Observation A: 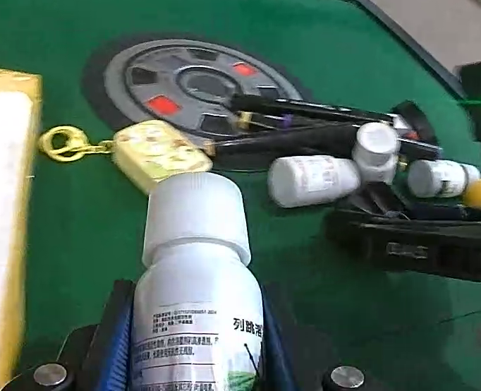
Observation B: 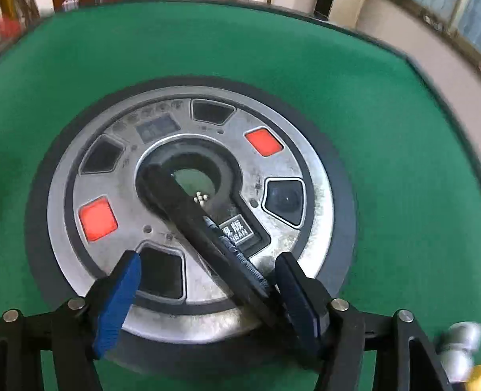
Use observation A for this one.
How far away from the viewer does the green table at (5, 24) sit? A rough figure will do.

Depth: 40 cm.

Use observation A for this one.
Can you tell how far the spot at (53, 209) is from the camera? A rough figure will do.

I'd say 26 cm.

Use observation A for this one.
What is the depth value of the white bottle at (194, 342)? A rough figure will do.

The camera is 9 cm from the white bottle at (194, 342).

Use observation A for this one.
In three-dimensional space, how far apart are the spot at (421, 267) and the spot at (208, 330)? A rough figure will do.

Best guess: 14 cm.

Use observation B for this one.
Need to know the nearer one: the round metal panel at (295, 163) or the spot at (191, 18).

The round metal panel at (295, 163) is closest.

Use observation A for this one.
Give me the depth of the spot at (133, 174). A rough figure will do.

That's 29 cm.

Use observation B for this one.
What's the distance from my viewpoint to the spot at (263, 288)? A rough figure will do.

Roughly 11 cm.

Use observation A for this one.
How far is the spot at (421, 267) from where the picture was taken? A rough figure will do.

The depth is 19 cm.

